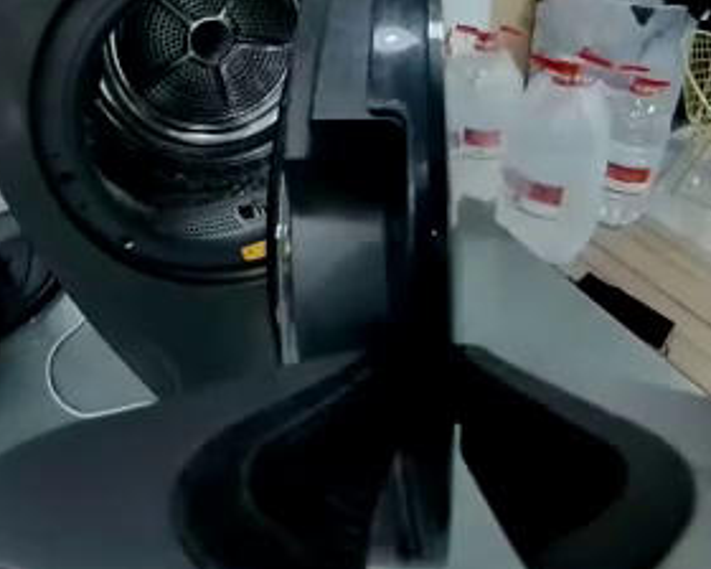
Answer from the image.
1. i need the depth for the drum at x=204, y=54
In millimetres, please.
729 millimetres
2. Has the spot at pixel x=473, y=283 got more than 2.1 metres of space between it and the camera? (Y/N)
N
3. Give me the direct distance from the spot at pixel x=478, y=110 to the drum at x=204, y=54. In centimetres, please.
74.1 centimetres
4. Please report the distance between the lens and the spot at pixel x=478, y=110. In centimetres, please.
96.8 centimetres
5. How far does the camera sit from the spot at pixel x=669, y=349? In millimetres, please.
731 millimetres
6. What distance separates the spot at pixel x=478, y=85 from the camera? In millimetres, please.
923 millimetres
